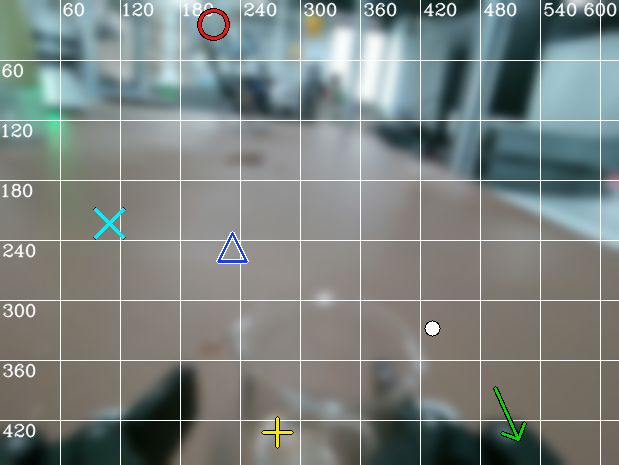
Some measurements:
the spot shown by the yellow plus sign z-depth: 13.8 cm
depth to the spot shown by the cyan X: 32.1 cm
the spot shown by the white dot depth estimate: 22.4 cm
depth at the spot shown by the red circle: 113.4 cm
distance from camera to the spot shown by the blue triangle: 30.6 cm
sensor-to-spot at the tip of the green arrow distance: 9.6 cm
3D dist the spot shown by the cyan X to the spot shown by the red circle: 103.6 cm
